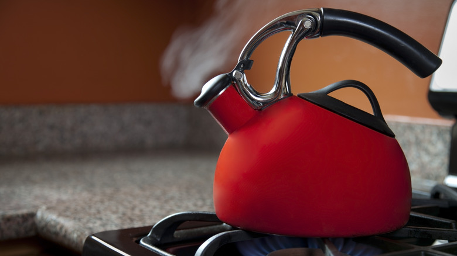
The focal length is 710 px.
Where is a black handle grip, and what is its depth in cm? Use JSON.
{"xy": [381, 38], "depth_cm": 72.9}
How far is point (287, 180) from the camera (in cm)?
68.9
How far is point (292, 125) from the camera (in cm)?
70.1
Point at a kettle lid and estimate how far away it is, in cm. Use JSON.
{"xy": [350, 109], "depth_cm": 71.7}
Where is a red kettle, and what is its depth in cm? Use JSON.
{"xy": [310, 141], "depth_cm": 69.1}
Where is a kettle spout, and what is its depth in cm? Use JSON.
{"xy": [225, 103], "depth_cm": 73.3}
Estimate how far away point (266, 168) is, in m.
0.69
